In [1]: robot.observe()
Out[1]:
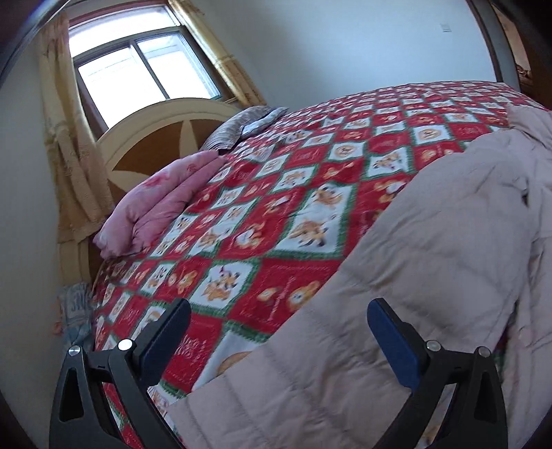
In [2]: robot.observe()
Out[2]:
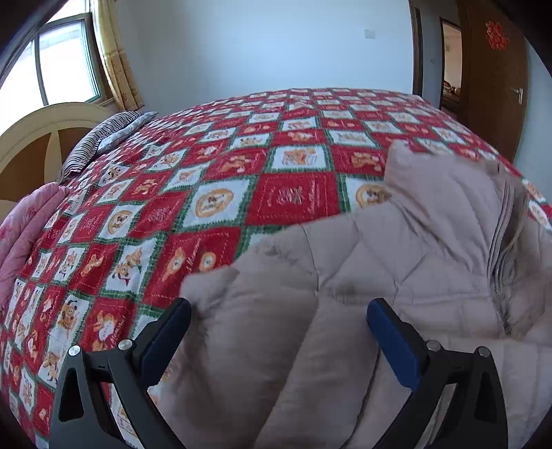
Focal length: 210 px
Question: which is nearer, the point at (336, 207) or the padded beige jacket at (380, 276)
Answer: padded beige jacket at (380, 276)

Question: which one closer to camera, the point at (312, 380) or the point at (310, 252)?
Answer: point at (312, 380)

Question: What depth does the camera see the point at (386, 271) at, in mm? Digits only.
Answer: 137

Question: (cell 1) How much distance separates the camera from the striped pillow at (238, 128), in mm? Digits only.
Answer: 1147

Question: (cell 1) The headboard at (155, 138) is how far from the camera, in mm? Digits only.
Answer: 1017

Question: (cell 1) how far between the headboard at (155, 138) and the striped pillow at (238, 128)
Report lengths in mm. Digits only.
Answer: 514

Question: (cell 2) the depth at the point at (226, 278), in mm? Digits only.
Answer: 127

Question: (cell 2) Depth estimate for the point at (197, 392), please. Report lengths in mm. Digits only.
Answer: 84

